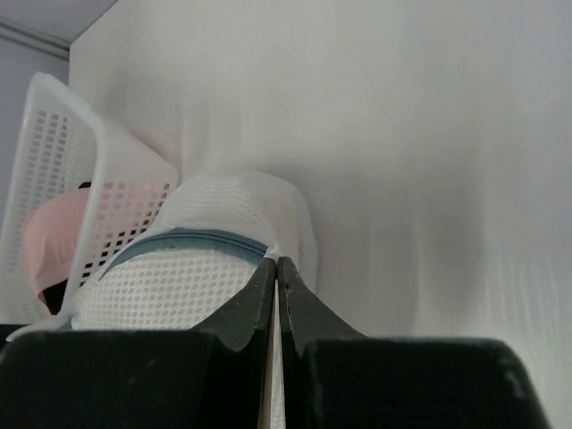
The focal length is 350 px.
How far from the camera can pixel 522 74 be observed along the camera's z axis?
0.190 meters

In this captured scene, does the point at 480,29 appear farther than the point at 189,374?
Yes

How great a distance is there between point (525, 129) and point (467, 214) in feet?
0.179

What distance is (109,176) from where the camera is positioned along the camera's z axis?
0.304 m

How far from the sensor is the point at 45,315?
501mm

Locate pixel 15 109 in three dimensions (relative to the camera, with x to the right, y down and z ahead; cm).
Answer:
(-51.3, -20.5, 65.6)

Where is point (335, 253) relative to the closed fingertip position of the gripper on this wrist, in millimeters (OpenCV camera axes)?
(41, 7, 112)

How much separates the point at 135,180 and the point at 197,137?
3.32 inches

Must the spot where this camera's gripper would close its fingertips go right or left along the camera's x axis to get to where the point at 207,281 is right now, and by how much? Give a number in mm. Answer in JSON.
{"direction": "left", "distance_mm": 35}

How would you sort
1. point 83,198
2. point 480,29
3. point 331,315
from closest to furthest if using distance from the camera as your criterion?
point 331,315
point 480,29
point 83,198

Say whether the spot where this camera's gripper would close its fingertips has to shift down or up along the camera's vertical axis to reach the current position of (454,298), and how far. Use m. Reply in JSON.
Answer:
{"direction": "down", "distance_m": 0.028}

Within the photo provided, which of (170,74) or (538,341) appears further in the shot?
(170,74)

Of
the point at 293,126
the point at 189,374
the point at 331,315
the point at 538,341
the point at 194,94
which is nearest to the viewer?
the point at 189,374

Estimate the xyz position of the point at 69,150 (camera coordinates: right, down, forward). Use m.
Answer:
(-0.305, -0.094, 0.488)

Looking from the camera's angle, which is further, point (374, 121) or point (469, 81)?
point (374, 121)

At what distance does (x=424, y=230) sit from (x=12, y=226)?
54.8cm

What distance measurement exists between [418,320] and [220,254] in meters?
0.133

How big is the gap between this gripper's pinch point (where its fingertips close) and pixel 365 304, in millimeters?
119

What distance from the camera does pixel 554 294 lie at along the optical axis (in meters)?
0.176

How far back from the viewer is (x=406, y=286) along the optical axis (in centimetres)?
22.6

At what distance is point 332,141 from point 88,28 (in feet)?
1.946

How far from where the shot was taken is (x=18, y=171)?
467 mm

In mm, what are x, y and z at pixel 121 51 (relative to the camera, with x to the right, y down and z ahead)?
(-244, -247, 516)

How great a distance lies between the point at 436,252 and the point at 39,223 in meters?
0.418

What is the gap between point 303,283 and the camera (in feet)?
0.363

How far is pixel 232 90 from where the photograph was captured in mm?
347

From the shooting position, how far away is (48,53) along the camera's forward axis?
2.283 feet
